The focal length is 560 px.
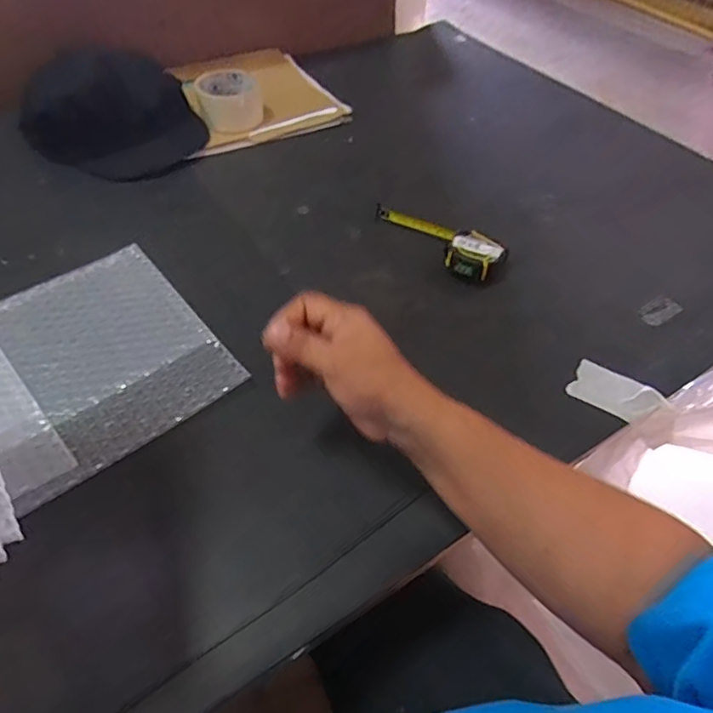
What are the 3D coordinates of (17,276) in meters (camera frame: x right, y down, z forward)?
(-0.351, -0.083, 0.577)

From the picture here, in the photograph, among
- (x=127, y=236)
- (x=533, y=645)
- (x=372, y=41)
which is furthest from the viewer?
(x=372, y=41)

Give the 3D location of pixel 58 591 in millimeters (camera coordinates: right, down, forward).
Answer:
(-203, 160, 380)

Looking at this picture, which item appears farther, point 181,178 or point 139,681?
point 181,178

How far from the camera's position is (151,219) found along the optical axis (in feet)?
2.06

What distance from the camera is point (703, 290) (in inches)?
33.16

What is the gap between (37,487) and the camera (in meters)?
0.42

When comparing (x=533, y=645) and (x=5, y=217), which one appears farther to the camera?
(x=5, y=217)

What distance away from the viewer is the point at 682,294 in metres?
0.86

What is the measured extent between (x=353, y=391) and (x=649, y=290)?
2.361 ft

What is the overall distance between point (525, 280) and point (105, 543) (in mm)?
774

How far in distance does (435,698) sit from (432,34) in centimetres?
98.3

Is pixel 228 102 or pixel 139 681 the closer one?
pixel 139 681

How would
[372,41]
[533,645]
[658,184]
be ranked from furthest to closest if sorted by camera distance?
1. [372,41]
2. [658,184]
3. [533,645]

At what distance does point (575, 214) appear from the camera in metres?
0.81

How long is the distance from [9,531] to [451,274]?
1.519ft

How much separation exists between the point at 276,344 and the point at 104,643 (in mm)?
229

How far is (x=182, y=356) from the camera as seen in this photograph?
0.50m

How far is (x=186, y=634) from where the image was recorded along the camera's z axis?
14.71 inches

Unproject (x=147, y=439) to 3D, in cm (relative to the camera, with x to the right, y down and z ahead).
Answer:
(-16.7, 6.6, 44.5)

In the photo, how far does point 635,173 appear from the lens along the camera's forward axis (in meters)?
0.74

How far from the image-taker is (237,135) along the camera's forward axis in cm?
76.7

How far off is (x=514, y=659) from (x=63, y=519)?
0.43 m
